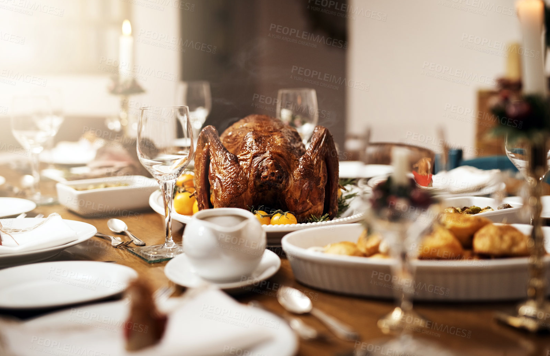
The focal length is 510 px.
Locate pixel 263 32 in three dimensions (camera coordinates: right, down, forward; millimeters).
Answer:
(-114, -1451, 5094)

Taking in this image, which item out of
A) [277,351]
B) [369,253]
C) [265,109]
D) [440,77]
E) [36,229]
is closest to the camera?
[277,351]

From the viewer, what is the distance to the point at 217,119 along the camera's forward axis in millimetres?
5089

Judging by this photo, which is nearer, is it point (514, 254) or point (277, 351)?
point (277, 351)

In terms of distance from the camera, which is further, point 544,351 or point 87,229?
point 87,229

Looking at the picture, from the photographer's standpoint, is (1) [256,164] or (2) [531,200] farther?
(1) [256,164]

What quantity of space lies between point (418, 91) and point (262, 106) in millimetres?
1571

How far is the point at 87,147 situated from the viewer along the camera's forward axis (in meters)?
2.21

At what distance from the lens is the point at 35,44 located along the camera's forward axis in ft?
16.3

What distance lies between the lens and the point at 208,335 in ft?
1.76

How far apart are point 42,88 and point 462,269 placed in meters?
5.00

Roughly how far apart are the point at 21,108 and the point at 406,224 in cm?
139

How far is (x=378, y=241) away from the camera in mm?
780

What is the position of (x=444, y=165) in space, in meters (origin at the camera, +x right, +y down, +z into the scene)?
(0.17, -0.01, 0.50)

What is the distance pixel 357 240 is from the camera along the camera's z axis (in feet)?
3.09

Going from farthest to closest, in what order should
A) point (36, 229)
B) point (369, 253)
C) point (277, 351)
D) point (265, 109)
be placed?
point (265, 109) > point (36, 229) > point (369, 253) > point (277, 351)

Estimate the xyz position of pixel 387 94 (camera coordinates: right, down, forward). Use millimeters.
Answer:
(1122, -833, 5113)

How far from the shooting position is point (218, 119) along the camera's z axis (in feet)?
16.7

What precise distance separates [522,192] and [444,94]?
4.17 metres

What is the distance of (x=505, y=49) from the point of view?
3990mm

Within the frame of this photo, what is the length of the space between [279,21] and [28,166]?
137 inches

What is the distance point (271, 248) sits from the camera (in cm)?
107

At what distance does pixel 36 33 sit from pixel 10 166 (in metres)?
3.09
